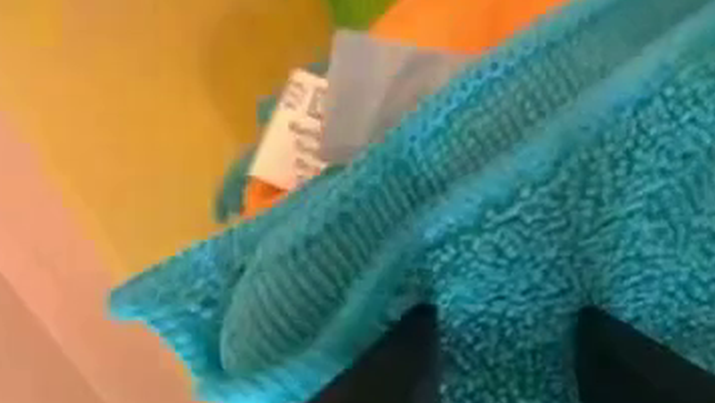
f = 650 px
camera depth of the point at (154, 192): 7.0 in
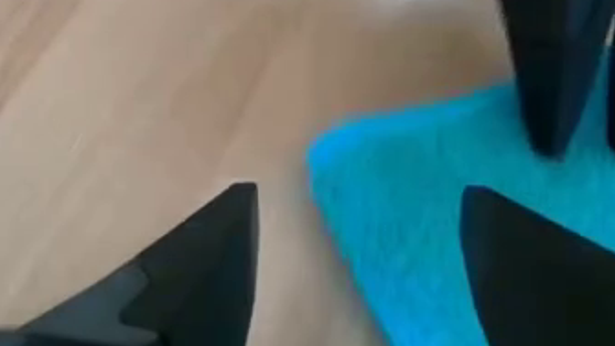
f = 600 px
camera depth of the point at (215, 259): 3.2 in
